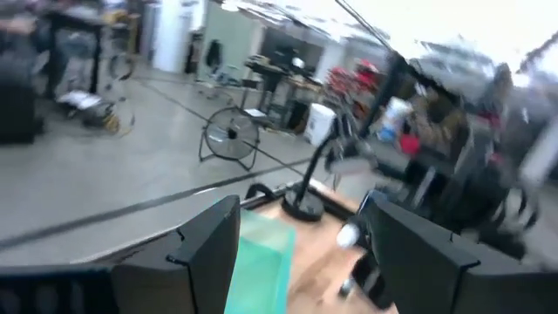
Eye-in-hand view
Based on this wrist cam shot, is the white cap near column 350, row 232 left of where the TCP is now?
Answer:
Nope.
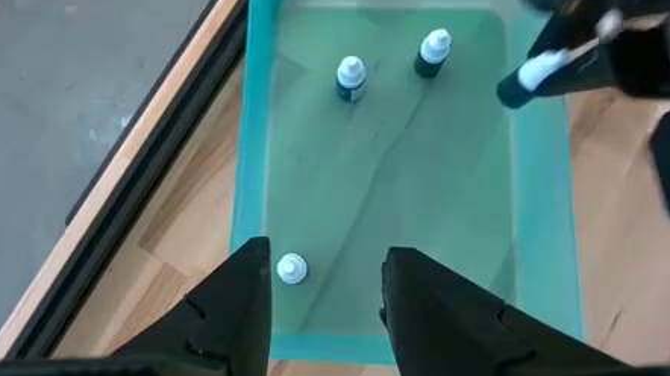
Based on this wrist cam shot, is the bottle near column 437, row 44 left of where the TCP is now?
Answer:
Nope.
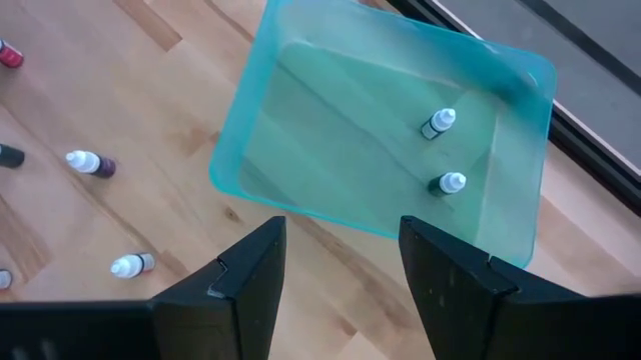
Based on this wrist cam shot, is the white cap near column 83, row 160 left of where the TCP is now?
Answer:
Yep.
